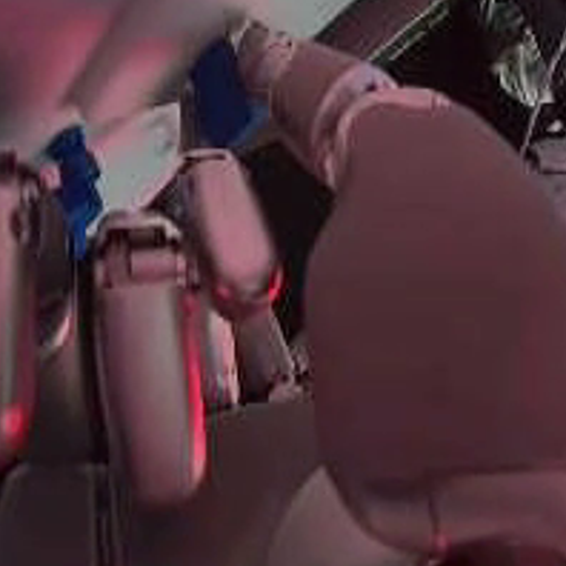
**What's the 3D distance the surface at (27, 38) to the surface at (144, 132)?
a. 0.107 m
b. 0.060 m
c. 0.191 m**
a

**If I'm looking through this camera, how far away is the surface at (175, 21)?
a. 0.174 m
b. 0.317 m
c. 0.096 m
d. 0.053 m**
c

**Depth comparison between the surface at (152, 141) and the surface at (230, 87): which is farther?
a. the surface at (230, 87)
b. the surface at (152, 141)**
b

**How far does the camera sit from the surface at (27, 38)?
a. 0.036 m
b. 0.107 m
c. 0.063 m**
c

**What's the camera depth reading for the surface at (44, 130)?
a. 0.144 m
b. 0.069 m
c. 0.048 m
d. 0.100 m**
d

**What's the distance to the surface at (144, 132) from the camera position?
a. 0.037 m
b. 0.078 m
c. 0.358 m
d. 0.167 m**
d

